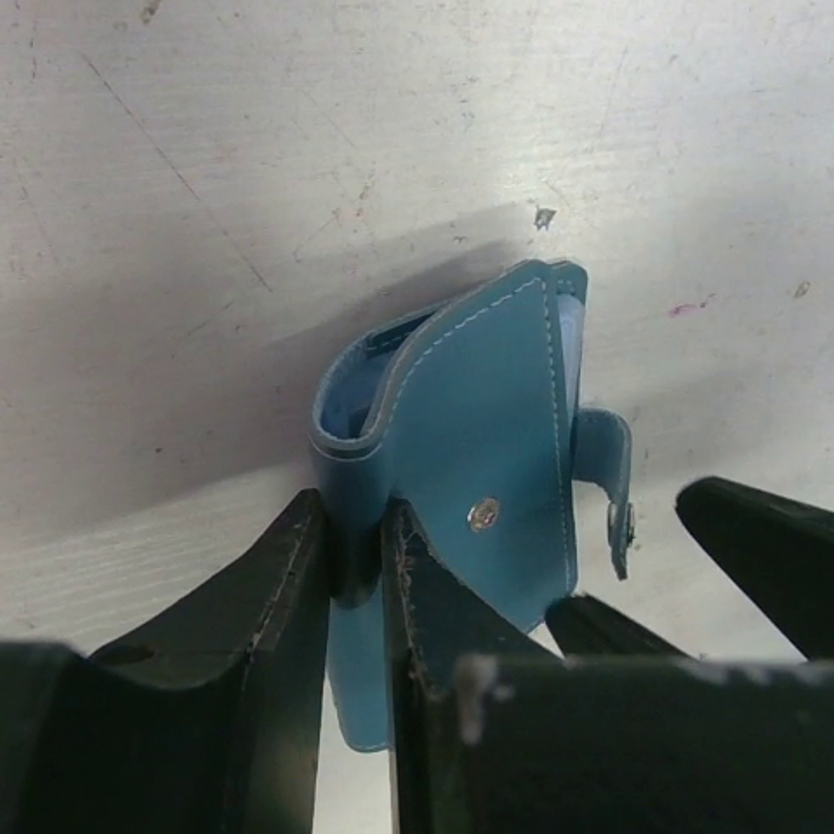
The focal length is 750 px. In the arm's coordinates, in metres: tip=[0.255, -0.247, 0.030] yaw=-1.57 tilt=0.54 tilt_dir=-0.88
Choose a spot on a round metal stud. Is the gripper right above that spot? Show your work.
Round metal stud: at (485, 511)
Going straight down, the gripper lands at: (316, 453)
Gap right in the picture ≈ 0.030 m
Gap up in the picture ≈ -0.009 m
Picture right, in the arm's axes = (cos(yaw), sin(yaw)) = (cos(-1.57), sin(-1.57)) = (0.001, -1.000)
Picture up, in the arm's axes = (-sin(yaw), cos(yaw)) = (1.000, 0.001)
Move = gap right × picture right + gap up × picture up = 0.030 × (0.001, -1.000) + (-0.009) × (1.000, 0.001) = (-0.009, -0.030) m
Target = tip + move = (0.255, -0.247) + (-0.009, -0.030) = (0.246, -0.277) m
Distance to move = √((-0.009)² + (-0.030)²) = 0.031 m
Lined up (within 0.02 m)? 0.031 ≥ 0.02, so no
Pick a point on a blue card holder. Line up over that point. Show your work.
Blue card holder: at (454, 430)
Going straight down, the gripper lands at: (316, 453)
Gap right in the picture ≈ 0.020 m
Gap up in the picture ≈ 0.016 m
Picture right, in the arm's axes = (cos(yaw), sin(yaw)) = (cos(-1.57), sin(-1.57)) = (0.001, -1.000)
Picture up, in the arm's axes = (-sin(yaw), cos(yaw)) = (1.000, 0.001)
Move = gap right × picture right + gap up × picture up = 0.020 × (0.001, -1.000) + 0.016 × (1.000, 0.001) = (0.016, -0.020) m
Target = tip + move = (0.255, -0.247) + (0.016, -0.020) = (0.271, -0.267) m
Distance to move = √(0.016² + (-0.020)²) = 0.026 m
Lined up already (within 0.02 m)? 0.026 ≥ 0.02, so no
